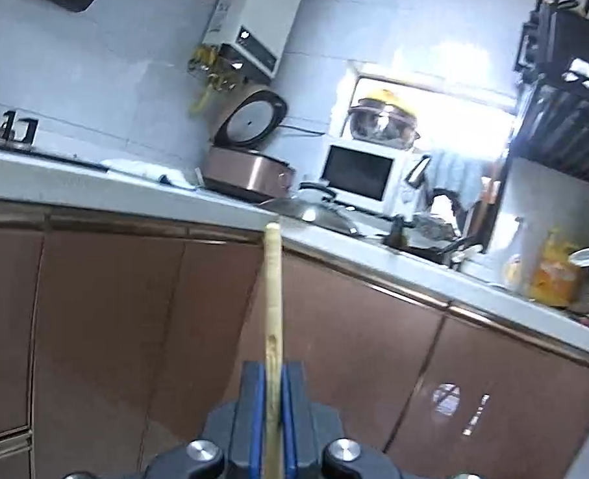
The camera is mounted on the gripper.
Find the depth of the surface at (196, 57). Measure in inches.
Looks like 49.6 in.
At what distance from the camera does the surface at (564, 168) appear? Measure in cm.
The depth is 113.2 cm.
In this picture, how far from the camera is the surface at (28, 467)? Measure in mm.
About 443 mm.
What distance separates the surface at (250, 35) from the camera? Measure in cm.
Close to 127.7 cm.
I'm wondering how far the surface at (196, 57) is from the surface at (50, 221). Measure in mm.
About 1040 mm apart.
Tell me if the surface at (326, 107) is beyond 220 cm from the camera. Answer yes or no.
no
